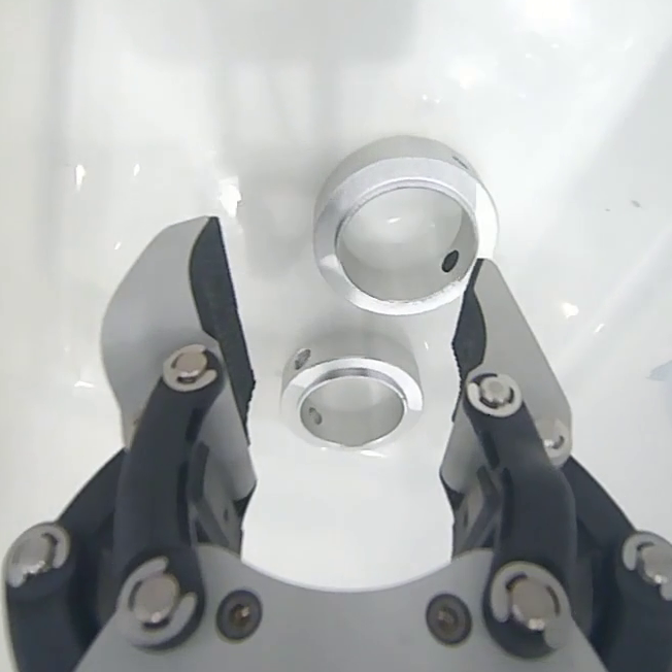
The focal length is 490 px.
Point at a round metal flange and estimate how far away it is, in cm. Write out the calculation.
Position in the image: (404, 214)
Edge pixels: (344, 296), (459, 156)
Apparent size = √((459 − 344)² + (296 − 156)²) = 181 px
True size ≈ 4.9 cm
Distance from the camera = focal length × true size / apparent size = 490 × 4.9 / 181 = 13.3 cm
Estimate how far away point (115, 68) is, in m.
0.118
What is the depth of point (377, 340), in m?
0.164
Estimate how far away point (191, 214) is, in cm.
14.1
